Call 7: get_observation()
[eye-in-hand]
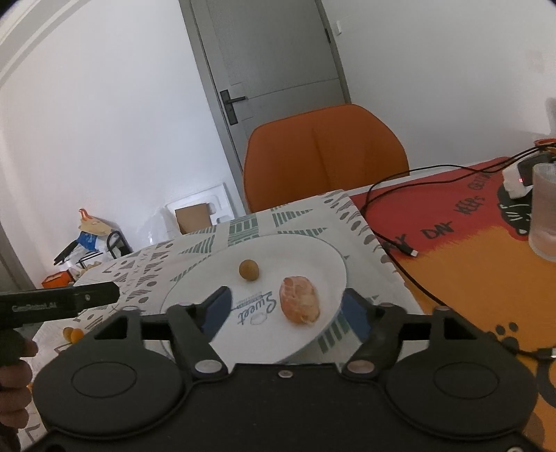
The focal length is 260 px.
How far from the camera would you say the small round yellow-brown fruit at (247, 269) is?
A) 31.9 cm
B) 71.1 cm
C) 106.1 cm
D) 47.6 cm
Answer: A)
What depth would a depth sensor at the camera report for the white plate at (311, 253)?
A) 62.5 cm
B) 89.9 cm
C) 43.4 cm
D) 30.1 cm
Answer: D)
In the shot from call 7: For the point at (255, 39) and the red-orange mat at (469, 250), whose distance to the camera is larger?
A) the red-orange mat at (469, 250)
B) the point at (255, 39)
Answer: B)
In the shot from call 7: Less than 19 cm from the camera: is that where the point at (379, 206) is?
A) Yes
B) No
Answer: B)
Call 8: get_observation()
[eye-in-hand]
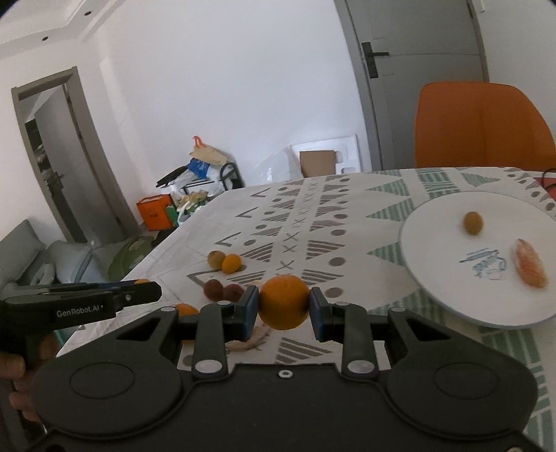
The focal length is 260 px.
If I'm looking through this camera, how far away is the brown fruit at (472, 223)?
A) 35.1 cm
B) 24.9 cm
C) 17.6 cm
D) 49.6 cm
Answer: B)
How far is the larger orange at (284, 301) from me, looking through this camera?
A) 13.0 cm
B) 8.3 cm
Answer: A)
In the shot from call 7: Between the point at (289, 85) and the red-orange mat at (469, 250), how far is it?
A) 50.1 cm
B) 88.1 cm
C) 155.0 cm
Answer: C)
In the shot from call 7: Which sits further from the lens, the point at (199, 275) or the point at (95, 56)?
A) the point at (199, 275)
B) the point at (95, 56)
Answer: B)
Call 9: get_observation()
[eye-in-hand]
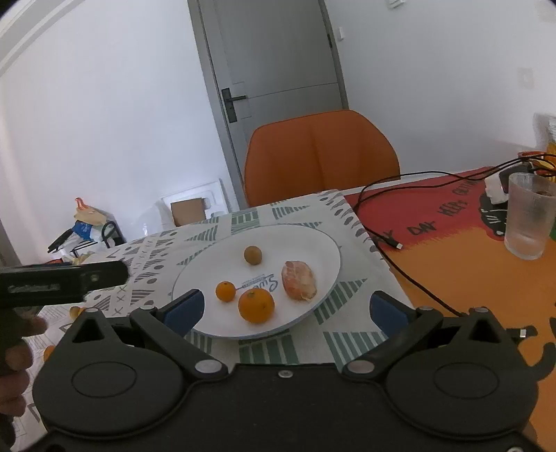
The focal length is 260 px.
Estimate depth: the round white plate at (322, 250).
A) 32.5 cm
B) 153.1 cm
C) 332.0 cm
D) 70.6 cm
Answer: A)
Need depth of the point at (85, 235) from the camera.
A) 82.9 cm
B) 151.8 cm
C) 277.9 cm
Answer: B)
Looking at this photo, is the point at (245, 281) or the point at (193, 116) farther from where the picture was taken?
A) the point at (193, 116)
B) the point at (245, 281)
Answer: A)
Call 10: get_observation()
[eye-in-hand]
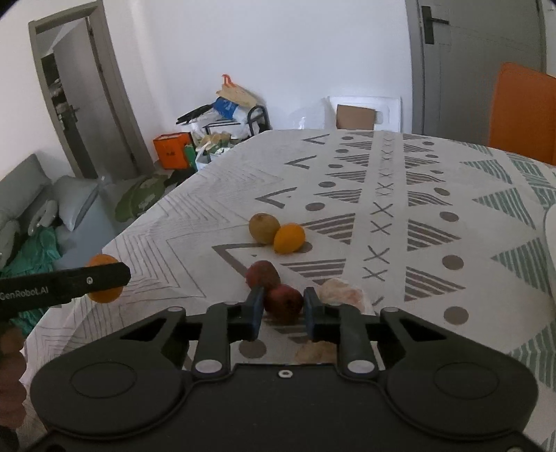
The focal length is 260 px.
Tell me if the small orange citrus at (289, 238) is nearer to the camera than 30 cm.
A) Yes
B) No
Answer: A)
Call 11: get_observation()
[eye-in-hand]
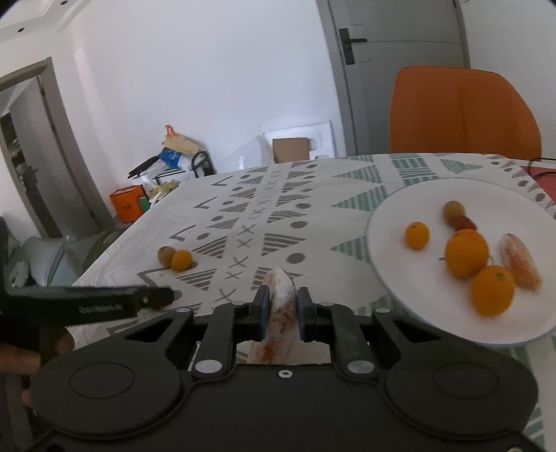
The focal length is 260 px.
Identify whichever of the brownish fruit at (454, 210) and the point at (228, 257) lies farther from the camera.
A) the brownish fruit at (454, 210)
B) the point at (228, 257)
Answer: B)
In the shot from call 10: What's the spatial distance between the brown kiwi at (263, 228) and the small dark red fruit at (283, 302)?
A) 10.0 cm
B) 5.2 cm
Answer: A)
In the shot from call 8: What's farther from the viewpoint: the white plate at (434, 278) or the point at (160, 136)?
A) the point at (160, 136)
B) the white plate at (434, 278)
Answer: A)
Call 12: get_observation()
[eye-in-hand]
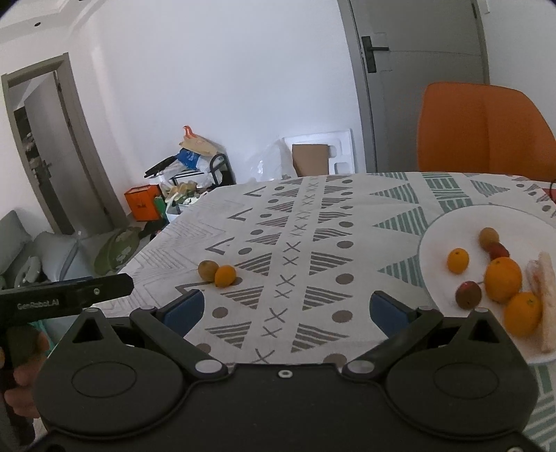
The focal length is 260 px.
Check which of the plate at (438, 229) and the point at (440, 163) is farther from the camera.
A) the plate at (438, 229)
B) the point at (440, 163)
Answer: B)
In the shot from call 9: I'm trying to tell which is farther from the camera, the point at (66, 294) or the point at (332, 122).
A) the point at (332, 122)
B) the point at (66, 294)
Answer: A)
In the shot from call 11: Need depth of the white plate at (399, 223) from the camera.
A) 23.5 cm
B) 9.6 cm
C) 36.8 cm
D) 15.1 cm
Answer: A)
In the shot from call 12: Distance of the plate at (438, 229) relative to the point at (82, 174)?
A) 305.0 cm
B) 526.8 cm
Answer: A)
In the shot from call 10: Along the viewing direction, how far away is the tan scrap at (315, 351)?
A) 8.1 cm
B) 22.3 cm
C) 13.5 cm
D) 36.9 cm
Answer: C)
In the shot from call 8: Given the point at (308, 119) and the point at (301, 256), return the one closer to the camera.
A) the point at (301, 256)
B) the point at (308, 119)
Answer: A)
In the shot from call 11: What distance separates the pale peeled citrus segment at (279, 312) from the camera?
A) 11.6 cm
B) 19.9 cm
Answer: A)
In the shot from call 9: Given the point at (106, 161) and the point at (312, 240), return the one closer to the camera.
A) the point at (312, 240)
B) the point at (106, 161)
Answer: A)
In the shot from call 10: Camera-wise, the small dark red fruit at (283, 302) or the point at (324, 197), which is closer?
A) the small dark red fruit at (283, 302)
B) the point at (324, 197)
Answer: A)
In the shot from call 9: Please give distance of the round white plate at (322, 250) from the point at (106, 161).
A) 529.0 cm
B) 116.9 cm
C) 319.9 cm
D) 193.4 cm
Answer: D)
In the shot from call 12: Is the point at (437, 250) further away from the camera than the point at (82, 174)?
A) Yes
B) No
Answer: B)
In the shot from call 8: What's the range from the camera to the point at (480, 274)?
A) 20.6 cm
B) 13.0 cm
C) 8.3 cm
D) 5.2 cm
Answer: A)
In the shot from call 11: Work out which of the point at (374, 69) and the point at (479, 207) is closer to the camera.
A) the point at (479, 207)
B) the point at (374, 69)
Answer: A)
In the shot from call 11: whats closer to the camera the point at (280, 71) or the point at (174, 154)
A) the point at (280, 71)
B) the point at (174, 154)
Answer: A)
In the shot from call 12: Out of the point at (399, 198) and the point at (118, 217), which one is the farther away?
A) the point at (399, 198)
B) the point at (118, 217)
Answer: B)
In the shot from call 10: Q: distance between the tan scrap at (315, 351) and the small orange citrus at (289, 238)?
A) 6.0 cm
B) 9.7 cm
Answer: B)
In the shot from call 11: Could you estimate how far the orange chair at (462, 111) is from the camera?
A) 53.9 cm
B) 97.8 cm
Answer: A)
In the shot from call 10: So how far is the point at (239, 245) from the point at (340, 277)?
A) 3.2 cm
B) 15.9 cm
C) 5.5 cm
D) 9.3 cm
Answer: D)
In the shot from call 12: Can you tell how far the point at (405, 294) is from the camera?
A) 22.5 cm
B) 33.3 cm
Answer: A)
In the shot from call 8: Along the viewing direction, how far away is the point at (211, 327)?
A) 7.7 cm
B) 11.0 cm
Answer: A)
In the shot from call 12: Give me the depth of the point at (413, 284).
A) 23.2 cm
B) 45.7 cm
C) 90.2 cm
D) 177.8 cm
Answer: A)
